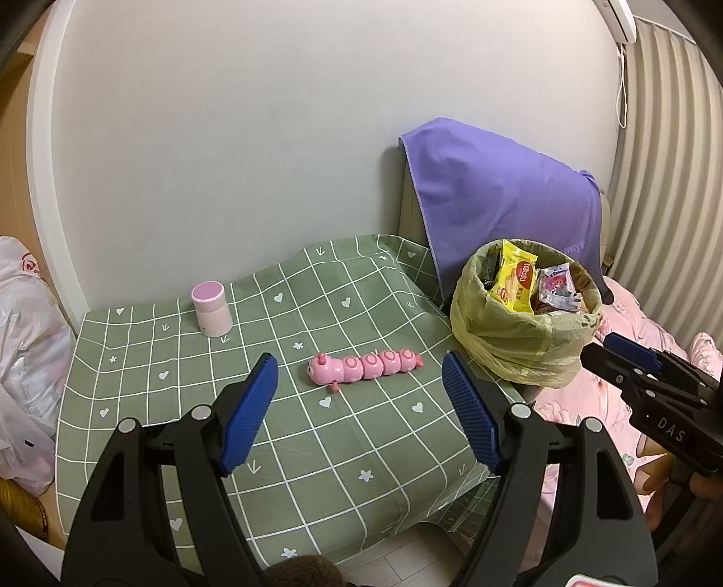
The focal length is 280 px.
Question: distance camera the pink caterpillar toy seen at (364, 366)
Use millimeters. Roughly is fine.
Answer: ~321mm

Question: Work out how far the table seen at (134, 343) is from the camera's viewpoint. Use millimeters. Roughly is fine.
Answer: ~314mm

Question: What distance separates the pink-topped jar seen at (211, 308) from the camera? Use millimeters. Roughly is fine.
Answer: ~336mm

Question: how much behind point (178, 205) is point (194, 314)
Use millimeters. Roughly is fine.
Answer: ~51mm

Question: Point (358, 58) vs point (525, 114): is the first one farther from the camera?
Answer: no

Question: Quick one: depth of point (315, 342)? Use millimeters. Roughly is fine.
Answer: ~376mm

